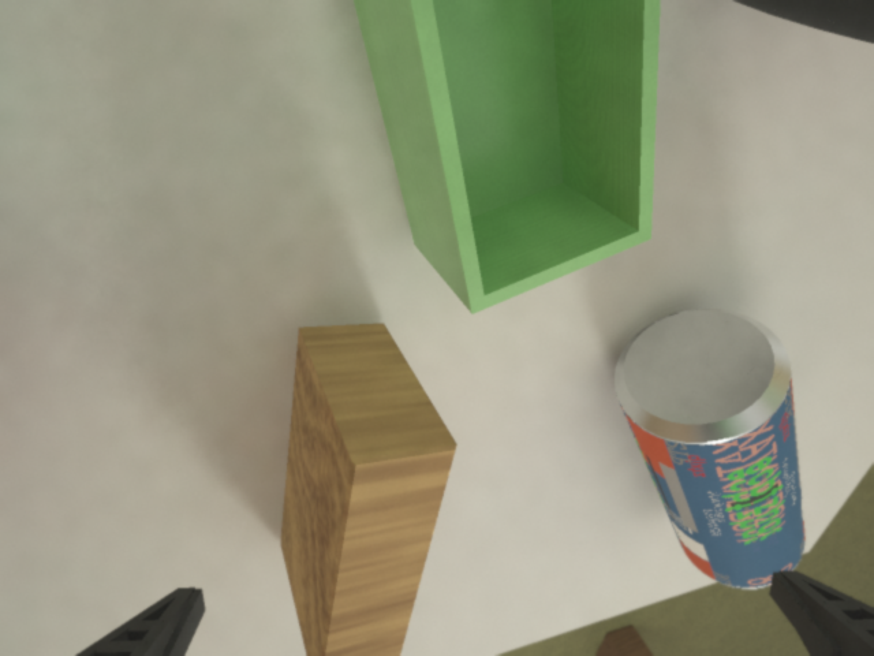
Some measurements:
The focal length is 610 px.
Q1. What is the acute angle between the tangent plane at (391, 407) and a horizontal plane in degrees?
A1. About 90 deg

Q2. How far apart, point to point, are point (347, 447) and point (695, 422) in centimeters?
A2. About 11.2 cm

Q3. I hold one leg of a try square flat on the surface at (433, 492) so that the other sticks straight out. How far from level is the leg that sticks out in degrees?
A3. About 90 deg

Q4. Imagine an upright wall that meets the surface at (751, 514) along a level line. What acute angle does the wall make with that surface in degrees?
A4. About 72 deg

